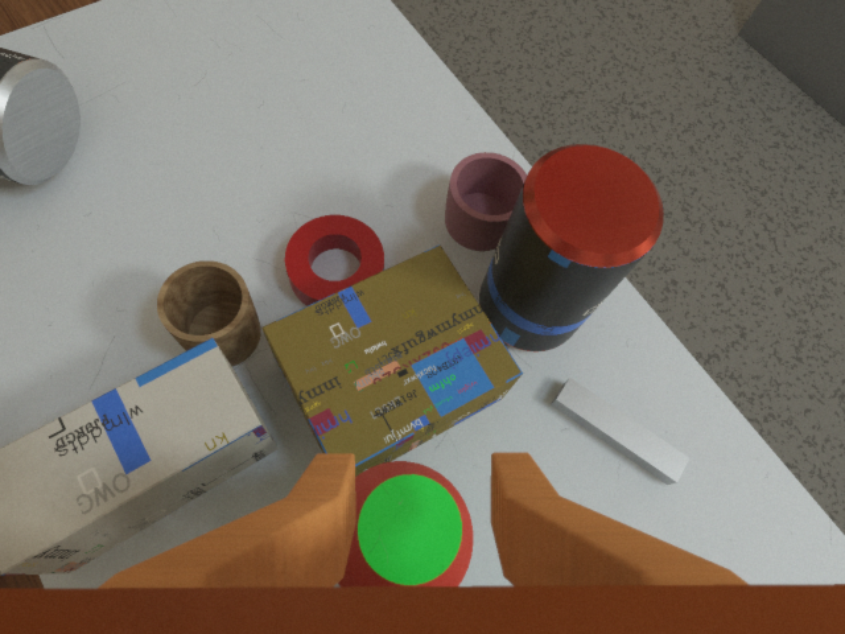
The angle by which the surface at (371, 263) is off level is 0°.
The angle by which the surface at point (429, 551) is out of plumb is 90°.
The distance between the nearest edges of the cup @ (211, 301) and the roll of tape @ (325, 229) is 2.6 cm.
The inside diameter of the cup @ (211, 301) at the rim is 4.0 cm.
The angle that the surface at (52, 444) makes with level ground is 0°.
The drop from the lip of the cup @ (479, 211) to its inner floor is 3.6 cm.
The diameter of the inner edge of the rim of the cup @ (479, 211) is 4.2 cm.
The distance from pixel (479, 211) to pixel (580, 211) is 14.1 cm.
